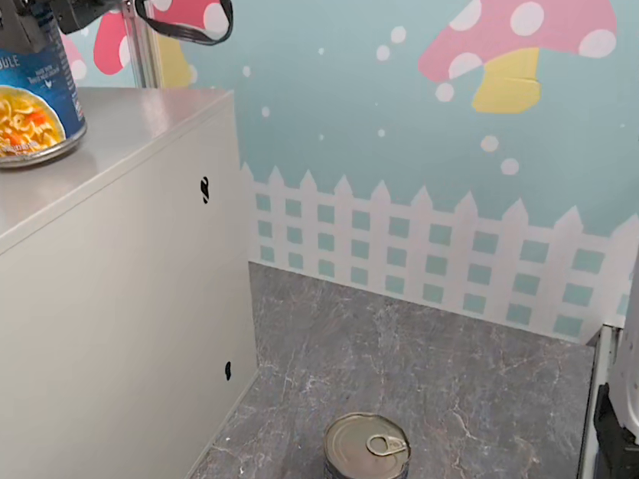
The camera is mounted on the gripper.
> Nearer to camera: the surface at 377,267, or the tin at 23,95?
the tin at 23,95
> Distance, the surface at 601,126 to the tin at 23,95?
61.9 centimetres
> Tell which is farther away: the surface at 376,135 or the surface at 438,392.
the surface at 376,135
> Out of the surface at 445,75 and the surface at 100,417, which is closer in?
the surface at 100,417
